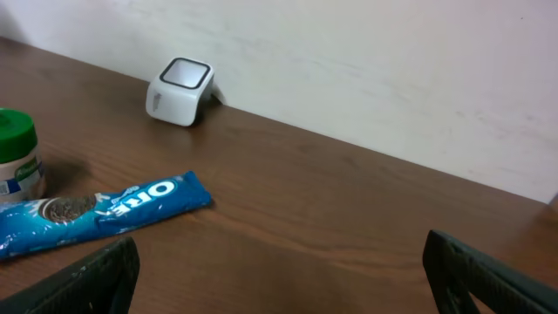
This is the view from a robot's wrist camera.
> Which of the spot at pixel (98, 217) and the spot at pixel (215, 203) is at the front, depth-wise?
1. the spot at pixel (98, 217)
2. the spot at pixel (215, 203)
1. the spot at pixel (98, 217)
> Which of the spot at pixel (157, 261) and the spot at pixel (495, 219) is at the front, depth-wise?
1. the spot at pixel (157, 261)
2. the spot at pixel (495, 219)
1. the spot at pixel (157, 261)
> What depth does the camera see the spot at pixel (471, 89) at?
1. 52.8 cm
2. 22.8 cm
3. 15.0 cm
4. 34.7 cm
1. 52.8 cm
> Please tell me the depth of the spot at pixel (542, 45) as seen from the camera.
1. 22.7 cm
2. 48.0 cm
2. 48.0 cm
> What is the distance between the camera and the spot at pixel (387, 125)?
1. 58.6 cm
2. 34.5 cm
1. 58.6 cm
